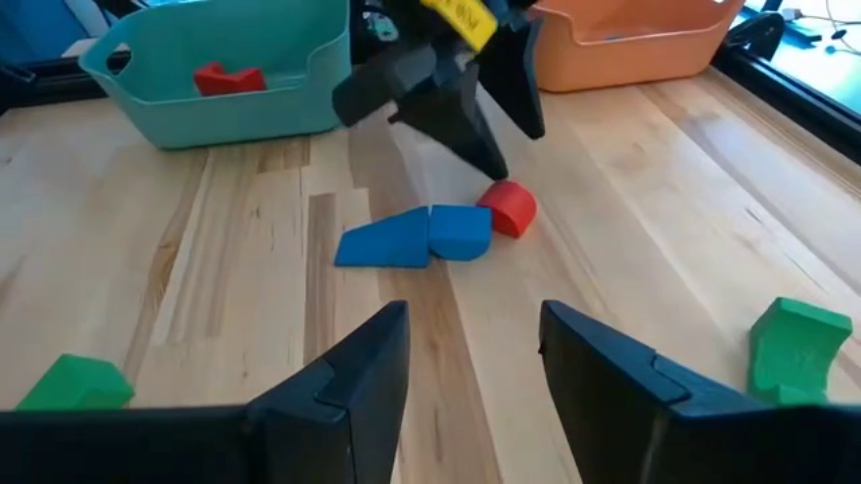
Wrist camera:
> To grasp the small blue block at (384, 244), what opening width is needed?
About 3.0cm.
> Work out how far the green block at (799, 334) is from the camera's viewpoint.
About 20.7cm.
> How far off is the small blue block at (384, 244) from whoever took this picture?
About 27.2cm.
> What's the distance from my viewpoint to the red block at (509, 200)?
About 28.3cm.
